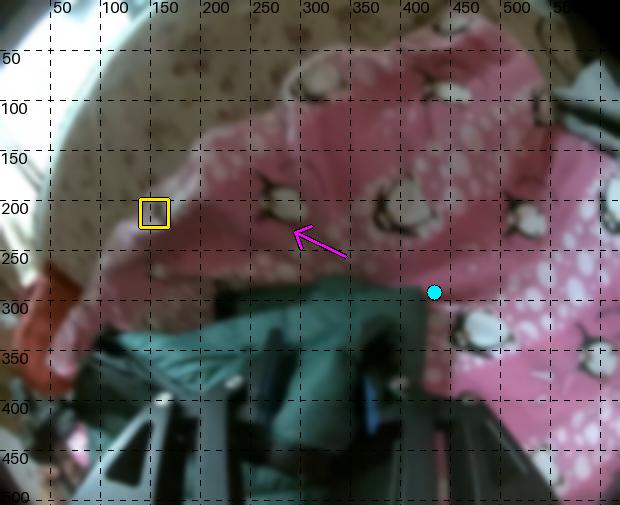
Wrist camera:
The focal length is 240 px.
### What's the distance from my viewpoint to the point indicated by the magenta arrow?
21.0 cm

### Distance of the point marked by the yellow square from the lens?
20.8 cm

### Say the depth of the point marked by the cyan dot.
18.8 cm

